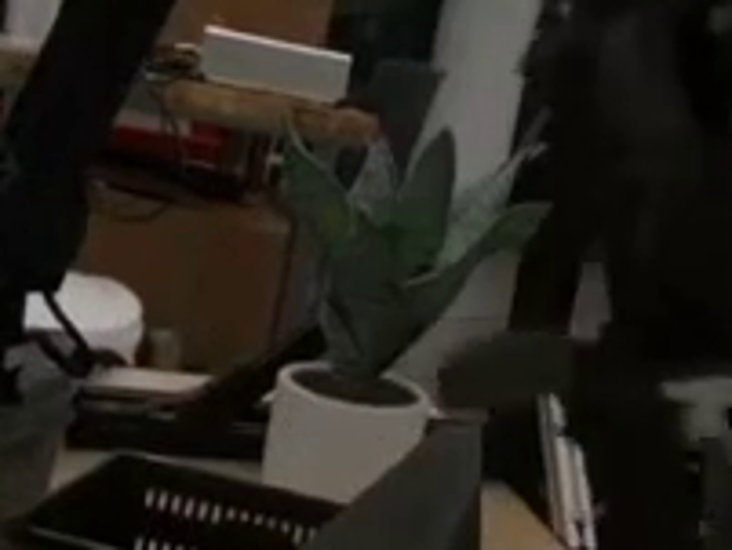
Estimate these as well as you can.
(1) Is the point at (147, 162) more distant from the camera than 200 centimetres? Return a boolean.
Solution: true
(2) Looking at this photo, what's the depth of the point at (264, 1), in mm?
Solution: ~2576 millimetres
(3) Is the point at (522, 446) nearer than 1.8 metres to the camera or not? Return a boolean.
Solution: true
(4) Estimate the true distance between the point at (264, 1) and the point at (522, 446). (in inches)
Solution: ~76.1 inches
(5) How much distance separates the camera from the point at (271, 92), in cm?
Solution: ~235.2 centimetres
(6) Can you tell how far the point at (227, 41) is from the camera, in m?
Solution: ~2.305 metres
